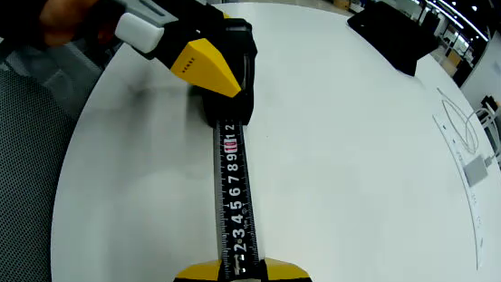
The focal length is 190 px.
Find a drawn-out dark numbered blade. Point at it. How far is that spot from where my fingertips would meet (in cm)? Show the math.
Where the fingertips would meet: at (242, 258), depth ≈ 12.5 cm
Drawn-out dark numbered blade: at (240, 256), depth ≈ 11.2 cm
Ahead = object depth − fingertip depth = 11.2 − 12.5 = -1.3 cm
Right of the fingertips ≈ -0.2 cm
Down from the fingertips ≈ -0.8 cm
Total distance = √(ahead² + right² + down²) = √((-1.3)² + (-0.2)² + (-0.8)²) = 1.5 cm
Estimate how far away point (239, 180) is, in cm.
13.6
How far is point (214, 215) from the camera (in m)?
0.138
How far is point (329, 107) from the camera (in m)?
0.186
